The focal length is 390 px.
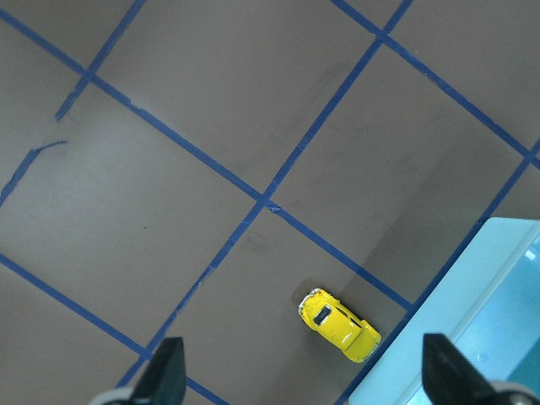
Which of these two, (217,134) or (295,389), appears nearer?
(217,134)

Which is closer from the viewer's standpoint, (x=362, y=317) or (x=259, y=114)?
(x=259, y=114)

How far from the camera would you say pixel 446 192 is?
48.4 centimetres

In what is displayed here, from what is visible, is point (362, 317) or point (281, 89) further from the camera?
point (362, 317)

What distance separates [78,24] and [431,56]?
411mm

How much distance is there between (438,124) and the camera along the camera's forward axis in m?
0.474

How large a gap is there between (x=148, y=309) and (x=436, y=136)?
411 millimetres

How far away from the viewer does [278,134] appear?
0.465m

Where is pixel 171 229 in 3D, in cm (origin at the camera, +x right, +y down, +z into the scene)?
(-12.5, 3.5, 47.0)

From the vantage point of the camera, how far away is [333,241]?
0.483m

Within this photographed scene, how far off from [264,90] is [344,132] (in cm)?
10.8

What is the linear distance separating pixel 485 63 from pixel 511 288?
0.936ft

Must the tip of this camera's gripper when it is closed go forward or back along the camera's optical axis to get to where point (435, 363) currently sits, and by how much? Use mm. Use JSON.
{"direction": "back", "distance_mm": 27}

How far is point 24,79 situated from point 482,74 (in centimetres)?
53.7

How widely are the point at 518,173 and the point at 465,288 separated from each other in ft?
0.548

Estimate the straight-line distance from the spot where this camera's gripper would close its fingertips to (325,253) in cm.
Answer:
32.9

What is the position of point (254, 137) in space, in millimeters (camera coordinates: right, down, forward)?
(-25, -75, 464)

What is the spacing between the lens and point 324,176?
47.4 cm

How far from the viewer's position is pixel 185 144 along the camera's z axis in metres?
0.460

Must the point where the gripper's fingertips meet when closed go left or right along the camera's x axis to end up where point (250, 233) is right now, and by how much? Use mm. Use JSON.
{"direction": "left", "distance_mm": 41}

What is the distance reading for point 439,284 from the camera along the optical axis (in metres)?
0.491

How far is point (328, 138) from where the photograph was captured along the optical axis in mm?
469

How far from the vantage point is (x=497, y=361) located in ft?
1.670

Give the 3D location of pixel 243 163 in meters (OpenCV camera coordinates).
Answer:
(-0.038, -0.044, 0.466)

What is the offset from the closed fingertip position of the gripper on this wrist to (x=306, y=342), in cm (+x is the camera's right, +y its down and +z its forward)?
(2.9, 12.2, 33.7)
